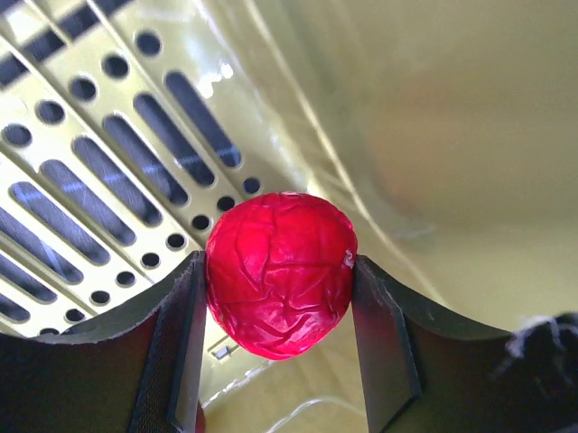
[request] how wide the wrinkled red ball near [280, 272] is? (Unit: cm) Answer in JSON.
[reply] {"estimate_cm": 5.4}
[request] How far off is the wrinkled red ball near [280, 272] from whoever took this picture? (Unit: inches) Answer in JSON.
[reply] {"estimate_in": 4.8}
